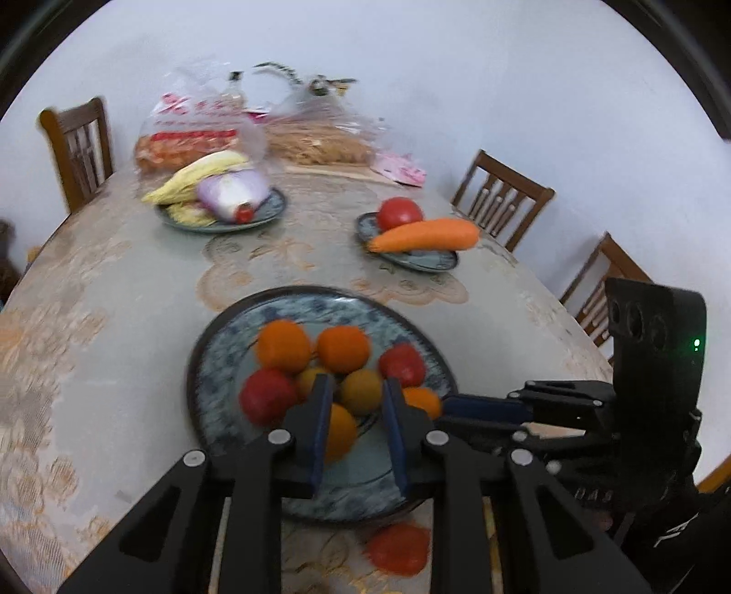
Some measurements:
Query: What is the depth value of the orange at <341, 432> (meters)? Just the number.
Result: 0.123
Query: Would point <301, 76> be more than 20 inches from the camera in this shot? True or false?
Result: true
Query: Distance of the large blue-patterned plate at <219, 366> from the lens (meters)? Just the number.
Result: 0.157
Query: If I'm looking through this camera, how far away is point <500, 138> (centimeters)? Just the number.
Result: 112.0
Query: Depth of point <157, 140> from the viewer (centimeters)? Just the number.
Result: 34.0
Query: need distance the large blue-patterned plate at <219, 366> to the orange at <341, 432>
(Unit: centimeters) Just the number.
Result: 8.7
